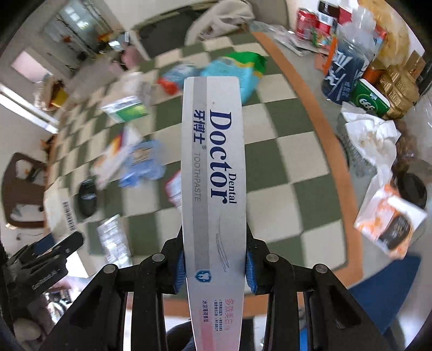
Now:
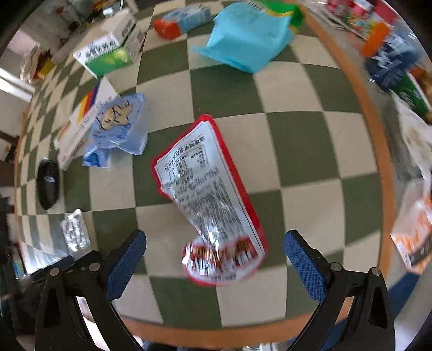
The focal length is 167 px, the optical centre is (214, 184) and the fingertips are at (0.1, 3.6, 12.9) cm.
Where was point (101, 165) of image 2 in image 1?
[133, 186]
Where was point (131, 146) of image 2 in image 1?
[154, 173]
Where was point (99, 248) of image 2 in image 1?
[130, 242]
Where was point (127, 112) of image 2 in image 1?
[149, 152]
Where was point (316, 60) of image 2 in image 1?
[276, 96]
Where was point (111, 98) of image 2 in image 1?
[137, 142]
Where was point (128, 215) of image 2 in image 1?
[151, 218]
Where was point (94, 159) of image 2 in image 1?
[126, 182]
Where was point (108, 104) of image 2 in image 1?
[136, 146]
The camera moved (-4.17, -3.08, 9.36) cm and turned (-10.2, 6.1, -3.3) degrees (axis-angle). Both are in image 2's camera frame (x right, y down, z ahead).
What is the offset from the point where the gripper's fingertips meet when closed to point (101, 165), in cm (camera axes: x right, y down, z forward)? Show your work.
Same point in image 1: (133, 186)
Lens distortion: too large to triangulate
Estimated depth ≈ 16.2 cm
Right of the camera ≈ -13.3 cm
Down from the camera ≈ -2.1 cm
Offset = (right, down, depth) − fingertips = (-13.3, -2.1, 16.2) − (0.1, 3.6, 12.9) = (-13.4, -5.7, 3.3) cm
Between the fingers? no
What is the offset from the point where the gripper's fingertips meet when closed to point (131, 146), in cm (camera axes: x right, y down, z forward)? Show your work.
Same point in image 1: (154, 173)
Lens distortion: too large to triangulate
Estimated depth ≈ 14.7 cm
Right of the camera ≈ -8.1 cm
Down from the camera ≈ -3.7 cm
Offset = (right, down, depth) − fingertips = (-8.1, -3.7, 14.7) − (0.1, 3.6, 12.9) = (-8.2, -7.3, 1.8) cm
Between the fingers? no
